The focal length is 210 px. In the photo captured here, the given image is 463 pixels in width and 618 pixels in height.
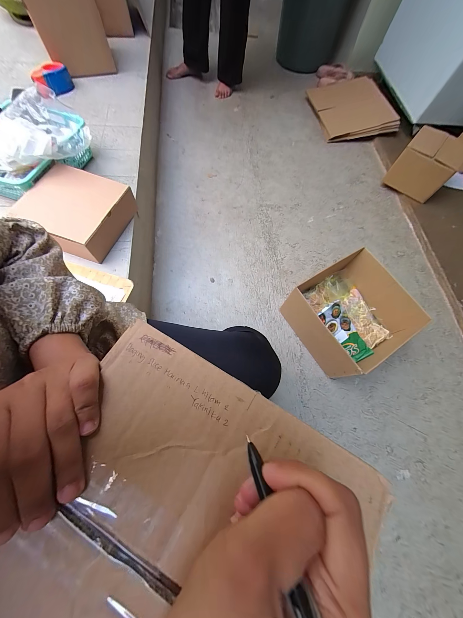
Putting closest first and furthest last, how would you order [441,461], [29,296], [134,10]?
[29,296], [441,461], [134,10]

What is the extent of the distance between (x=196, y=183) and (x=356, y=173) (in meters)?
0.83

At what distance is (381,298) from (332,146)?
95.8 centimetres

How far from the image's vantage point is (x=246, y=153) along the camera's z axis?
1099 millimetres

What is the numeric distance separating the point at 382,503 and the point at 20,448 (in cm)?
22.6

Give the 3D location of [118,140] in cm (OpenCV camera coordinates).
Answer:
(-39.7, -59.1, 74.4)

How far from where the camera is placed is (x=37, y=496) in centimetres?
11.9

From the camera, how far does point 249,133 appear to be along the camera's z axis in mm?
1135

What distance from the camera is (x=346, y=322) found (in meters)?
0.69

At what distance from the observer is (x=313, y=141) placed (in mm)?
1167

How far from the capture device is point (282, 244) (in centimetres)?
94.9

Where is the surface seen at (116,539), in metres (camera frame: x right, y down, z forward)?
(-0.070, 0.140, 0.129)

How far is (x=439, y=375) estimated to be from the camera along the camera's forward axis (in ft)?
2.50

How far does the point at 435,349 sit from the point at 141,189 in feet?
4.06

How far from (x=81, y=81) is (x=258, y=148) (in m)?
0.77

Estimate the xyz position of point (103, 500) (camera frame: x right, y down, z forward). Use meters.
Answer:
(-0.082, 0.122, 0.135)

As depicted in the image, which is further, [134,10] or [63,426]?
[134,10]

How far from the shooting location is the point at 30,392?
13.7cm

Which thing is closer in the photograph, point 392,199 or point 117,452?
point 117,452

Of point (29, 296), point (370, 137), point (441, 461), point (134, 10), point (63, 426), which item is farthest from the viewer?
point (370, 137)

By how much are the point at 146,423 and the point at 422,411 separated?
946 mm

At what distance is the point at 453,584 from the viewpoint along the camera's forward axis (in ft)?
1.84
